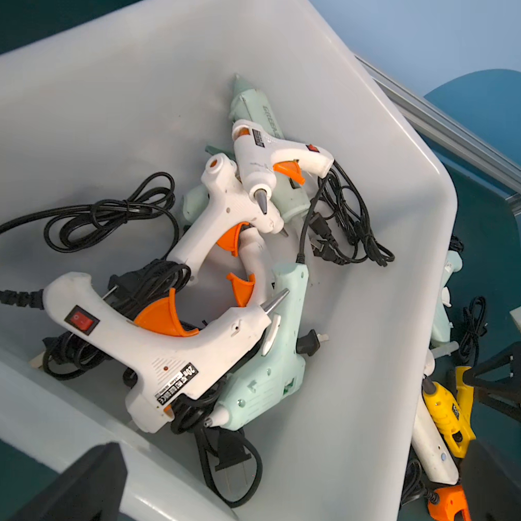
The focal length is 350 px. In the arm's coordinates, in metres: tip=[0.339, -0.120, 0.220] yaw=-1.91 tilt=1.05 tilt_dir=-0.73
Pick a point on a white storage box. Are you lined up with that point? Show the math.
White storage box: pixel (75, 75)
Spot straight below the gripper: (137, 439)
Error right in the image ~ -0.089 m
Error up in the image ~ 0.167 m
Image right, in the arm's axes = (cos(yaw), sin(yaw)) = (cos(-1.91), sin(-1.91)) = (-0.333, -0.943)
Image up, in the arm's axes = (-sin(yaw), cos(yaw)) = (0.943, -0.333)
Move = error right * image right + error up * image up = -0.089 * (-0.333, -0.943) + 0.167 * (0.943, -0.333) = (0.187, 0.028) m
New position = tip + move = (0.339, -0.120) + (0.187, 0.028) = (0.526, -0.092) m
Distance to move = sqrt(0.187**2 + 0.028**2) = 0.189 m
Lined up (within 0.02 m)? 0.189 >= 0.02, so no
